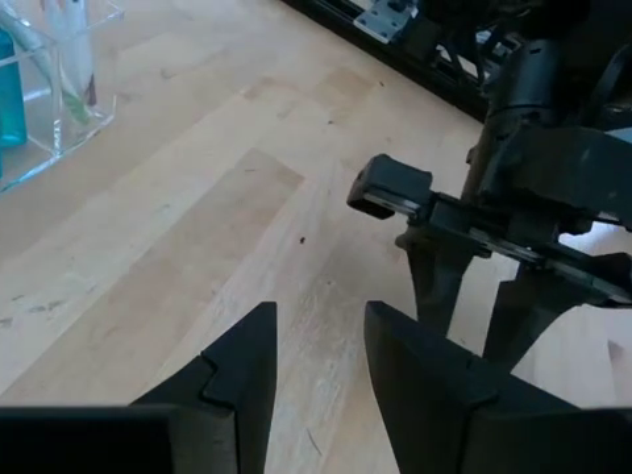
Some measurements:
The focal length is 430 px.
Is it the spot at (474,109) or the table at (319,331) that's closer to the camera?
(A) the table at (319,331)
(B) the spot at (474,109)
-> A
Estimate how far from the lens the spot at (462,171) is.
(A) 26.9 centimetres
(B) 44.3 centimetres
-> B
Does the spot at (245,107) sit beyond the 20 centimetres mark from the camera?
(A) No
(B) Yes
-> B
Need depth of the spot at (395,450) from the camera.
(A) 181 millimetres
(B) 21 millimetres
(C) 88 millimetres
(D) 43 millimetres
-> C
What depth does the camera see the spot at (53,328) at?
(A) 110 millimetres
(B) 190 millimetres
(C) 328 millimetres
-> B
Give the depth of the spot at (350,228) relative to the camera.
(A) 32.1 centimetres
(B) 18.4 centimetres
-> A
